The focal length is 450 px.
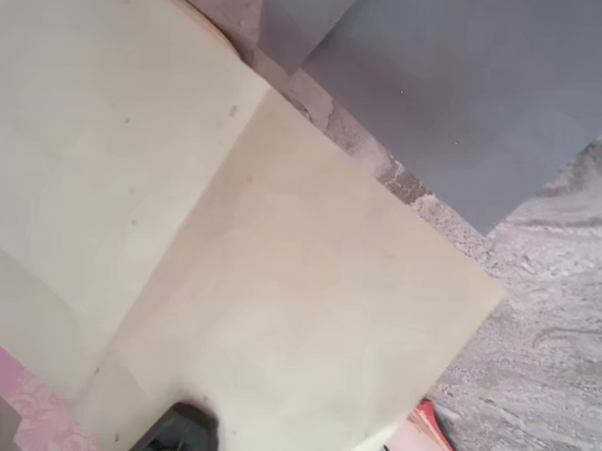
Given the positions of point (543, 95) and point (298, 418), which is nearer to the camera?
point (543, 95)

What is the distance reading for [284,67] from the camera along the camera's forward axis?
18.8 cm

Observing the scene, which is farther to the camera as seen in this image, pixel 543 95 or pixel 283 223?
pixel 283 223

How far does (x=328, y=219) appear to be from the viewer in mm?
135

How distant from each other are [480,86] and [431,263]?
0.167 feet

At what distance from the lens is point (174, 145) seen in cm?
16.1

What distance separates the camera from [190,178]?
0.16 metres

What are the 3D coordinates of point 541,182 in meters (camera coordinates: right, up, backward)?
(0.075, 0.013, -0.128)

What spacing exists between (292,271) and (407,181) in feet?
0.21

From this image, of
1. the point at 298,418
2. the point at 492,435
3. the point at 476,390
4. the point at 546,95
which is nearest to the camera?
the point at 546,95

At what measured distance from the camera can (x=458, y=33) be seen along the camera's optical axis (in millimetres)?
121

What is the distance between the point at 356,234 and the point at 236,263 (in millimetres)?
41

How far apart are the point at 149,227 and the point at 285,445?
8.0 centimetres

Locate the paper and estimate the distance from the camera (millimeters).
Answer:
(180, 215), 161 millimeters

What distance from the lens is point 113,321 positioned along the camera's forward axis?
173mm

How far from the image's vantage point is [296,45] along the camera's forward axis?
0.17m

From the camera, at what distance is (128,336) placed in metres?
0.17

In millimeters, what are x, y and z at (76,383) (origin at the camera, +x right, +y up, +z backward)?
(-77, -53, -181)
